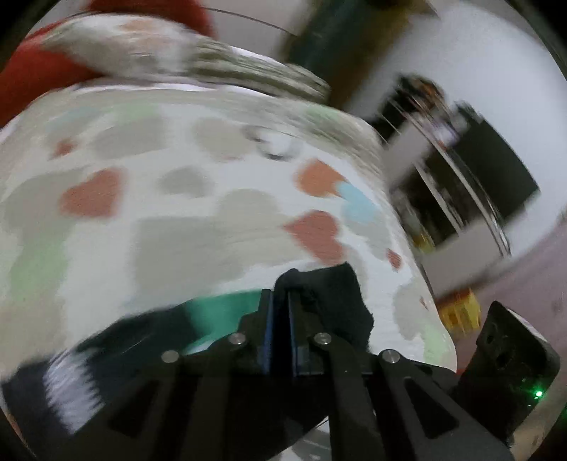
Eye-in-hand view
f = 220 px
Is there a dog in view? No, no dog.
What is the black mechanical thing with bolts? It is part of a gripper.
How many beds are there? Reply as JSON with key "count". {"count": 1}
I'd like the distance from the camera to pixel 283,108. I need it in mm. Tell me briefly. About 433 mm.
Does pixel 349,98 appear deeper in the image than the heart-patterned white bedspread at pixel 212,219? Yes.
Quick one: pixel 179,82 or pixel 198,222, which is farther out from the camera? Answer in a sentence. The more distant is pixel 179,82.
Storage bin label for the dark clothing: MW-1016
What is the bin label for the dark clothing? The bin label is MW-1016.
